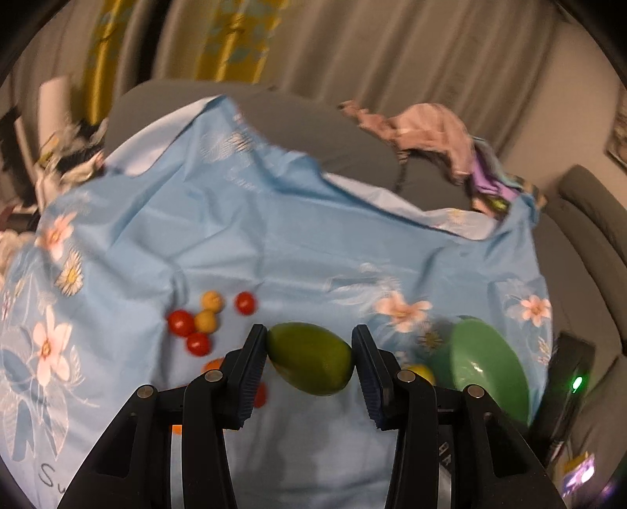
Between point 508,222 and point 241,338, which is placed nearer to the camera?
point 241,338

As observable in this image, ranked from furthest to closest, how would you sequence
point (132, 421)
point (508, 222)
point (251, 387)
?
point (508, 222)
point (251, 387)
point (132, 421)

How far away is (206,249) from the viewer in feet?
0.983

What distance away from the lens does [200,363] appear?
0.219m

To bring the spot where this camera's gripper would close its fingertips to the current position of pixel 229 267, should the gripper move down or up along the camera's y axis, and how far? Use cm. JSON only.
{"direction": "up", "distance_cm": 3.5}

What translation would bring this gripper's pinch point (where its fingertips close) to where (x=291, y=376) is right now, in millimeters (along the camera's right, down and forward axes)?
(-9, 15, -28)

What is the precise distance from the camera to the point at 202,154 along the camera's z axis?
0.399m

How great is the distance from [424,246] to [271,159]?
395mm

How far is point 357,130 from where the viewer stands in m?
0.507

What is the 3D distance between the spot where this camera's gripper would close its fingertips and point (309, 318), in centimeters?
17.7

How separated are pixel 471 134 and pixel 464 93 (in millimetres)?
243

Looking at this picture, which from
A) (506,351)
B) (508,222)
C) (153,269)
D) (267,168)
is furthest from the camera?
(508,222)

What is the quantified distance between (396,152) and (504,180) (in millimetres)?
341

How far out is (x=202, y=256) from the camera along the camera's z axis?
28.9cm

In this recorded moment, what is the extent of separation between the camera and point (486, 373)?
0.303 metres

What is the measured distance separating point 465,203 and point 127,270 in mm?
797

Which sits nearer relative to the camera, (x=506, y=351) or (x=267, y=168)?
(x=506, y=351)

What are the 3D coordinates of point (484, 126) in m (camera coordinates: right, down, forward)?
(0.918, -0.750, 0.871)

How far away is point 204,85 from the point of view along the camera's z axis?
0.401m

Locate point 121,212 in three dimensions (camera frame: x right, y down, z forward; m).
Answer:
(-0.302, -0.089, 0.289)

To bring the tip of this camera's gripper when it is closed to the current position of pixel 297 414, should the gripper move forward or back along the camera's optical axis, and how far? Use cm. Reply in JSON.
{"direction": "forward", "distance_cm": 8.6}

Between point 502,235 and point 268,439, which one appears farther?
point 502,235

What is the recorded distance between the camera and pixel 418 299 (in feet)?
1.275

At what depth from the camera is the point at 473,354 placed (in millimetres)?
320

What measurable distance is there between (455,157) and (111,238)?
0.741 meters

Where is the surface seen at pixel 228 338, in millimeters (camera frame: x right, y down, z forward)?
(-94, 79, 252)

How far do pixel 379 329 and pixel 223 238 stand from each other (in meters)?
0.242
